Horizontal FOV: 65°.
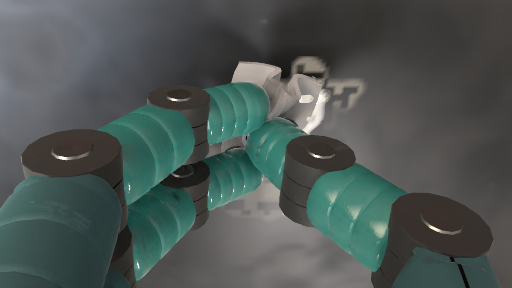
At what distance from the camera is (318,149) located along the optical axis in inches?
4.17

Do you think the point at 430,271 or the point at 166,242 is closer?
the point at 430,271

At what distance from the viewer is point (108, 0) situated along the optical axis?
11.6 cm

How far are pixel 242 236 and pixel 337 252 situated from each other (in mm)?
39

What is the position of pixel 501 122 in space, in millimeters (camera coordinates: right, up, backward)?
(82, 7, -134)

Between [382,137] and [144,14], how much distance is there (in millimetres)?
86

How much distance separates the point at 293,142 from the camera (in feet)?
0.36

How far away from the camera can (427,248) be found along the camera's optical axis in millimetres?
76

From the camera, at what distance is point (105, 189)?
71 mm

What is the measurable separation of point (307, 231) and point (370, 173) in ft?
0.21

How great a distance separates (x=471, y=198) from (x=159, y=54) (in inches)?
4.83

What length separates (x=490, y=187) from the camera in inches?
5.81

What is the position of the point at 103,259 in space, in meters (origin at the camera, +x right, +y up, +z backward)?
(-0.024, -0.018, -0.063)

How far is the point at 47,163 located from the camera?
0.07 metres

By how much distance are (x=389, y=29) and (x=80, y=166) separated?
94mm

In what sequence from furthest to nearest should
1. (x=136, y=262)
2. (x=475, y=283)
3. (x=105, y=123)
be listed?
1. (x=105, y=123)
2. (x=136, y=262)
3. (x=475, y=283)

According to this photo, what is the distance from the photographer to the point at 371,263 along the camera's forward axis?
0.09m

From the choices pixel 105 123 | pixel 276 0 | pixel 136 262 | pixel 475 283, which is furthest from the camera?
pixel 105 123

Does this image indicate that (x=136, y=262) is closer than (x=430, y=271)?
No

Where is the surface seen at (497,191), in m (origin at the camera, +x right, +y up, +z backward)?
(0.089, -0.017, -0.148)

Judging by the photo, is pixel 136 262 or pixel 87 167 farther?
pixel 136 262

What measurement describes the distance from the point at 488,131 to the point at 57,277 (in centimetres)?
13.5

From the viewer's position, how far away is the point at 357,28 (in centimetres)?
12.0
